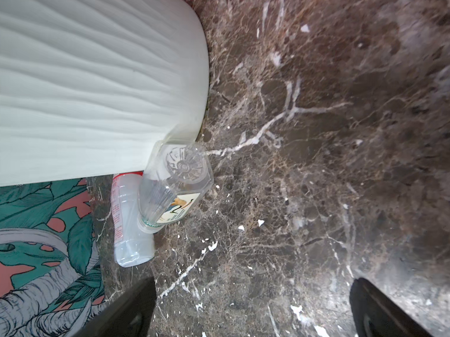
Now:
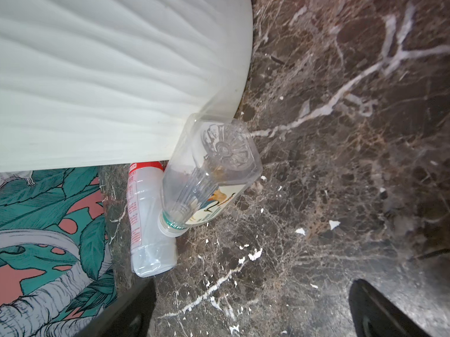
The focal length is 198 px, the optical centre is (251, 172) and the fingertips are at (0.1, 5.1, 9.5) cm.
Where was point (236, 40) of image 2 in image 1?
[194, 83]
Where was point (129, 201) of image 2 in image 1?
[113, 204]
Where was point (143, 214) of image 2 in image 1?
[124, 214]
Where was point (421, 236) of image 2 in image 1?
[306, 230]
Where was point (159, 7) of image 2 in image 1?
[128, 72]
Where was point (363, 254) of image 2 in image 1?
[277, 243]
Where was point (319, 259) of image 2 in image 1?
[253, 248]
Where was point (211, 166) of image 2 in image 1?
[172, 181]
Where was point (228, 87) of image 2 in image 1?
[189, 117]
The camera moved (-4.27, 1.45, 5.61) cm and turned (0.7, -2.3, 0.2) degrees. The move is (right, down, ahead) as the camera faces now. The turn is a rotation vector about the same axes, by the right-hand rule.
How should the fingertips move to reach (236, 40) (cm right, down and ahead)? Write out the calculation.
Same point in image 1: (194, 83)
Lens distortion: small
Without the rotation = (194, 83) rotated by (-0.7, 2.3, -0.2) degrees = (202, 87)
Disparity in y = 87 - 40 = 47 px
Pixels from centre = 87 - 172 = -85 px
Depth = (focal length * move down - pixels from centre * move ahead) / disparity = (198 * 1.45 - (-85) * 5.61) / 47 = (287.1 - (-476.85)) / 47 = 763.95 / 47 = 16.3 cm
Right of the camera ~ -1.2 cm
Down from the camera ~ -10.2 cm
Offset = (right, down, depth) - fingertips = (-1.2, -10.2, 16.3) - (0.1, 5.1, 9.5) = (-1.3, -15.3, 6.8) cm
Between the fingers? no
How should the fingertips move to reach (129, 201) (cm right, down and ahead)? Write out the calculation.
Same point in image 1: (113, 204)
Lens distortion: small
Without the rotation = (113, 204) rotated by (-0.7, 2.3, -0.2) degrees = (124, 206)
Disparity in x = 124 - 129 = -5 px, too small to triangulate
Depth ~ 26.5 cm
Right of the camera ~ -16.4 cm
Down from the camera ~ 3.6 cm
Offset = (right, down, depth) - fingertips = (-16.4, 3.6, 26.5) - (0.1, 5.1, 9.5) = (-16.5, -1.5, 17.0) cm
Between the fingers? no
